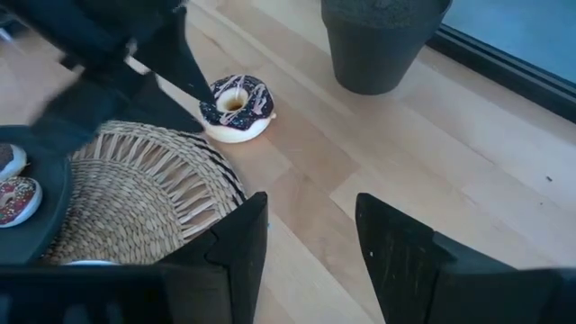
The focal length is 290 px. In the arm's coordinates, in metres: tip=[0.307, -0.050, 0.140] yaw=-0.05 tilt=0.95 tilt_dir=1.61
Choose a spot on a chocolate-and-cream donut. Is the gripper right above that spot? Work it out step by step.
Chocolate-and-cream donut: at (238, 117)
Spot straight below the gripper: (321, 285)
Error right in the image ≈ -0.073 m
Error up in the image ≈ 0.152 m
Image right, in the arm's axes = (cos(yaw), sin(yaw)) = (cos(-0.05), sin(-0.05)) = (0.999, -0.050)
Image up, in the arm's axes = (-sin(yaw), cos(yaw)) = (0.050, 0.999)
Move = error right * image right + error up * image up = -0.073 * (0.999, -0.050) + 0.152 * (0.050, 0.999) = (-0.065, 0.155) m
Goal = tip + move = (0.307, -0.050) + (-0.065, 0.155) = (0.242, 0.105) m
Length of the move = sqrt((-0.065)^2 + 0.155^2) = 0.168 m
Lined up (within 0.02 m)? 0.168 >= 0.02, so no
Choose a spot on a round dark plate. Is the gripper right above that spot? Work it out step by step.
Round dark plate: at (27, 238)
Spot straight below the gripper: (321, 285)
Error right in the image ≈ -0.259 m
Error up in the image ≈ 0.037 m
Image right, in the arm's axes = (cos(yaw), sin(yaw)) = (cos(-0.05), sin(-0.05)) = (0.999, -0.050)
Image up, in the arm's axes = (-sin(yaw), cos(yaw)) = (0.050, 0.999)
Move = error right * image right + error up * image up = -0.259 * (0.999, -0.050) + 0.037 * (0.050, 0.999) = (-0.257, 0.050) m
Goal = tip + move = (0.307, -0.050) + (-0.257, 0.050) = (0.050, 0.000) m
Length of the move = sqrt((-0.257)^2 + 0.050^2) = 0.262 m
Lined up (within 0.02 m)? 0.262 >= 0.02, so no
